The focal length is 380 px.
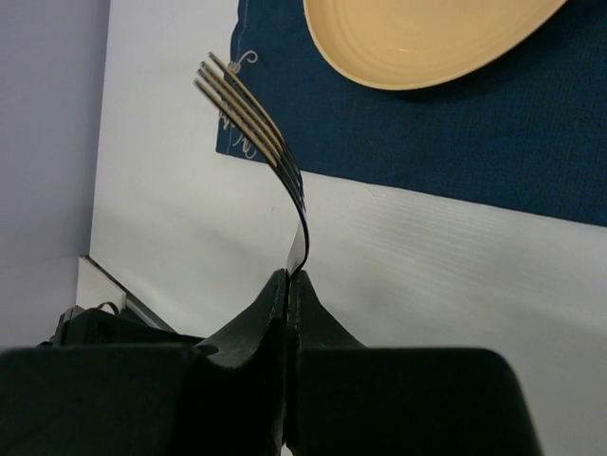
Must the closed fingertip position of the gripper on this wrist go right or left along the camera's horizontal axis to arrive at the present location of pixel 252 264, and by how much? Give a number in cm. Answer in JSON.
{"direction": "left", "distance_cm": 4.6}

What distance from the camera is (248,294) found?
0.37 meters

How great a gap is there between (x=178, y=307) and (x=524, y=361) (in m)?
0.37

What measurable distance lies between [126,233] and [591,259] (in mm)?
549

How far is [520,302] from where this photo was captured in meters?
0.21

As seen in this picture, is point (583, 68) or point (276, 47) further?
point (276, 47)

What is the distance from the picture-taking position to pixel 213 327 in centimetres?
41.0

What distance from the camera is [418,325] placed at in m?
0.25

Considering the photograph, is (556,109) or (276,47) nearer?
(556,109)

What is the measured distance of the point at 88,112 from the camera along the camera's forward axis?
0.61m

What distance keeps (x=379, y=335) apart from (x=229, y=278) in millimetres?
178

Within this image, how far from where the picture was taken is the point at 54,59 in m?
0.56

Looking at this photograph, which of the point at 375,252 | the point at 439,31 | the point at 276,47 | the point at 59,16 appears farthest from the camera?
the point at 59,16

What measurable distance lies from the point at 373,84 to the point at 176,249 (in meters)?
0.32

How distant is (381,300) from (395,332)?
0.079 ft

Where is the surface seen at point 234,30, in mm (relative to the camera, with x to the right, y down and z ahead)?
(-71, -200, 373)

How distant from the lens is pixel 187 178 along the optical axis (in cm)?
43.9

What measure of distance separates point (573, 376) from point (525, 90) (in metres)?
0.15

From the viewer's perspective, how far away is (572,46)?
0.19m

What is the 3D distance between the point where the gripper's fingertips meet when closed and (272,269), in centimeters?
19.8

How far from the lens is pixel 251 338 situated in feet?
0.27

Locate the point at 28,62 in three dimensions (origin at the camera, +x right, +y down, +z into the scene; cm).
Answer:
(-40.3, -24.6, 54.1)

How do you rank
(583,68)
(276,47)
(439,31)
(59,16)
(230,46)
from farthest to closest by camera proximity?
(59,16) > (230,46) > (276,47) > (439,31) > (583,68)

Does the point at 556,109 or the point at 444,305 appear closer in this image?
the point at 556,109

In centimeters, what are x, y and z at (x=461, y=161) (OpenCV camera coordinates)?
(9.6, -4.3, 22.9)

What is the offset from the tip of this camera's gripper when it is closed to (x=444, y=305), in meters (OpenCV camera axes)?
(0.094, 0.029, 0.090)

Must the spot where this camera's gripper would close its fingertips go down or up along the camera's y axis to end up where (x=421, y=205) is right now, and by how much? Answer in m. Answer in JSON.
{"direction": "up", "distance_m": 0.036}
